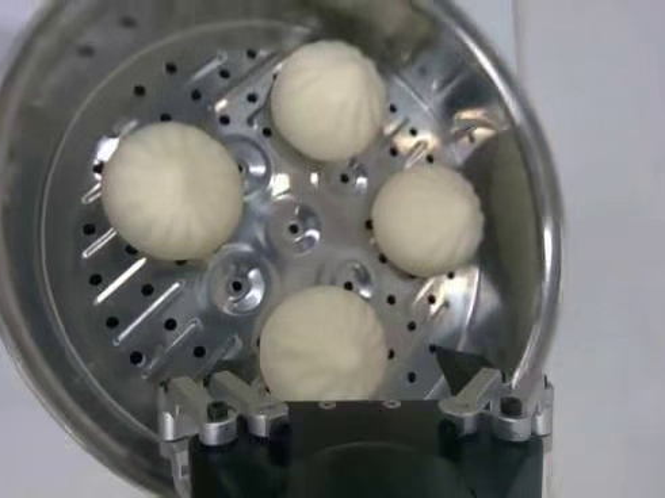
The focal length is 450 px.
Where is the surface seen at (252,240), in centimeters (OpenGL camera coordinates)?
(-4.9, 0.5, -27.4)

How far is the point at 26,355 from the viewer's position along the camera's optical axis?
0.17 metres

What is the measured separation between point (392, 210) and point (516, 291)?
9.2 centimetres

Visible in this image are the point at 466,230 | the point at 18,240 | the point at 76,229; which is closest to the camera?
the point at 18,240

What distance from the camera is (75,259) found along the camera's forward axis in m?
0.24

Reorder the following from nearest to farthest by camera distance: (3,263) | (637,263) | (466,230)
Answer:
(3,263), (466,230), (637,263)

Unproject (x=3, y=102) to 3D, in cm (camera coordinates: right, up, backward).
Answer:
(-13.4, 6.0, -18.0)

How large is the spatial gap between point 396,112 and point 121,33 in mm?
179

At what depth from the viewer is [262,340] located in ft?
0.85

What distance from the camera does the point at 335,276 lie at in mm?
285

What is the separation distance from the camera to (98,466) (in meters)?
0.35

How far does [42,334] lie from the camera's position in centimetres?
22.3

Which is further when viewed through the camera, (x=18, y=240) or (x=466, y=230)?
(x=466, y=230)

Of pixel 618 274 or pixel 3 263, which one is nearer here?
pixel 3 263

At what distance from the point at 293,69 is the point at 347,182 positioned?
0.259 ft

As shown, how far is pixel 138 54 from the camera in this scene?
26.2cm

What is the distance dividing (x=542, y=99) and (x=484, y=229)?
34.8cm

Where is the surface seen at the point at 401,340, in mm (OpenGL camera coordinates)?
(45, -60, -293)

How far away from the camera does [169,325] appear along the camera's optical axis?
0.834 ft

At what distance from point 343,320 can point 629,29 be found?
0.47 m

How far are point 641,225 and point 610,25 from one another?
0.730ft

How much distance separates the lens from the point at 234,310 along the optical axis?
0.26 metres
